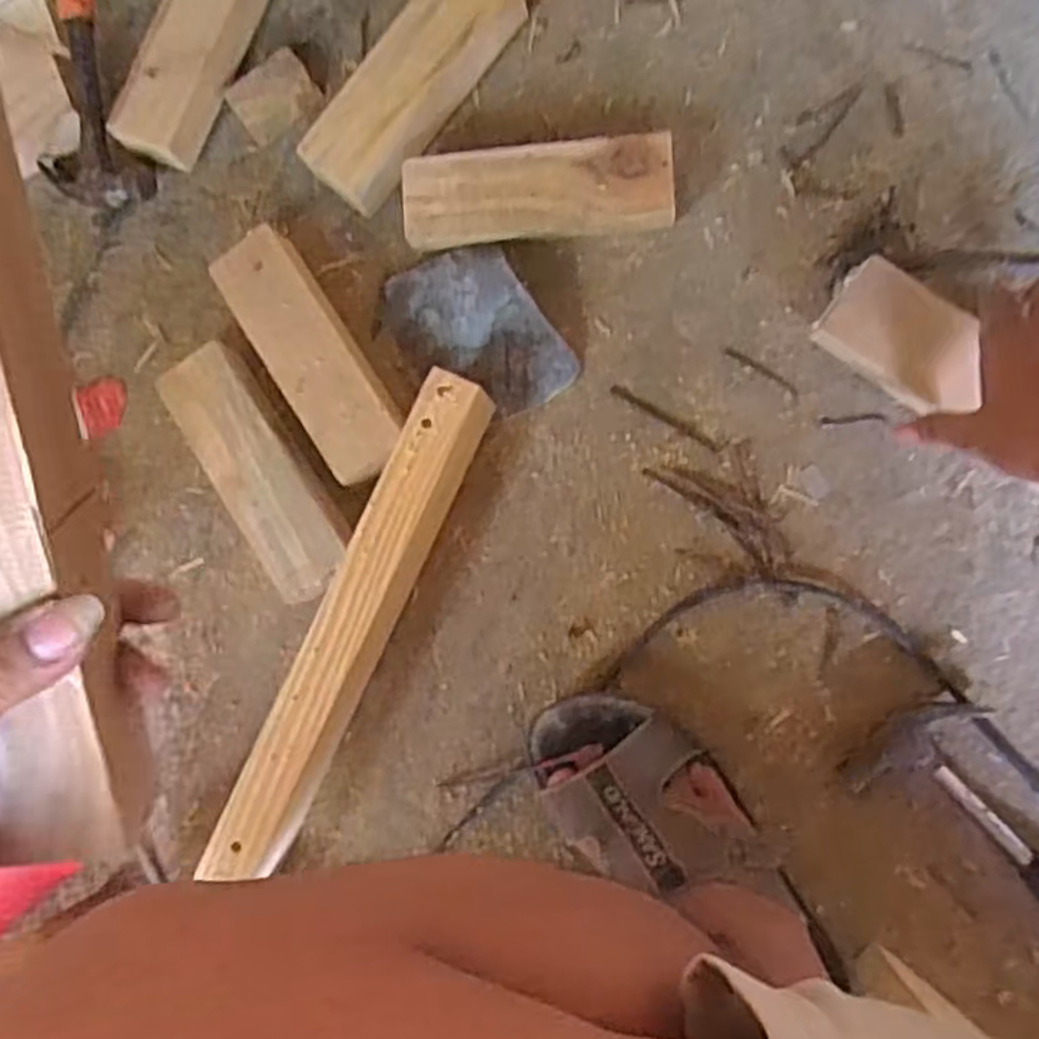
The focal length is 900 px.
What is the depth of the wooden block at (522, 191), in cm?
65.1
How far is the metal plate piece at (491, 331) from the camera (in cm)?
65.1
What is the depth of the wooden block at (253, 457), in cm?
65.4
